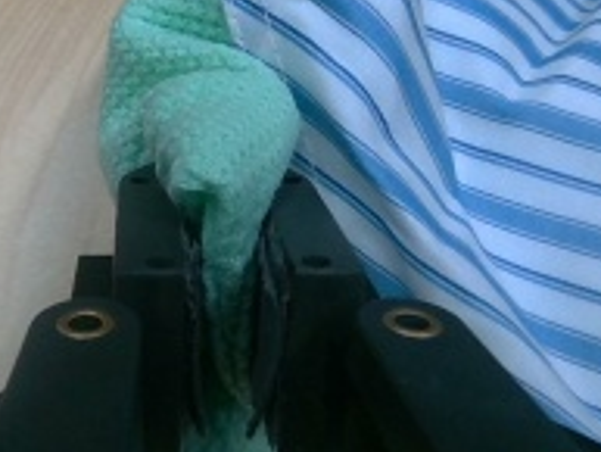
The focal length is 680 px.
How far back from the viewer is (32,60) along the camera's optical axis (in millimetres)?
179

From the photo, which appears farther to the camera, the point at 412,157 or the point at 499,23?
the point at 499,23

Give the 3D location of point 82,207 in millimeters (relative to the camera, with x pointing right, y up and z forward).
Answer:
(-54, 5, 163)

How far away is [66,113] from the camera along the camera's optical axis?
0.174m

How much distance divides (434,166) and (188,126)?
0.133ft

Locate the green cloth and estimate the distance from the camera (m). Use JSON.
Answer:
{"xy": [188, 123], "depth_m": 0.092}

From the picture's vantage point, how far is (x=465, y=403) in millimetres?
65

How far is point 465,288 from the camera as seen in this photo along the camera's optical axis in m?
0.106

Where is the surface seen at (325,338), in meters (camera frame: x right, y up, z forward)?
(0.003, -0.013, 0.082)

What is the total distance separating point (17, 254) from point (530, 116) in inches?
4.44

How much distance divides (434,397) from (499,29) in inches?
3.33

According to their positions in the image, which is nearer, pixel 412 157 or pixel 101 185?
pixel 412 157

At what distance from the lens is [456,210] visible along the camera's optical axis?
0.366 feet

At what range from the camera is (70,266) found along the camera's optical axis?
6.10 inches

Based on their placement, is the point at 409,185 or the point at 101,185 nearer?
the point at 409,185

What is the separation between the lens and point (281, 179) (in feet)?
0.339

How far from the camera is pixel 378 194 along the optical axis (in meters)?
0.105

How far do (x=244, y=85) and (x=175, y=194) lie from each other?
0.019 metres
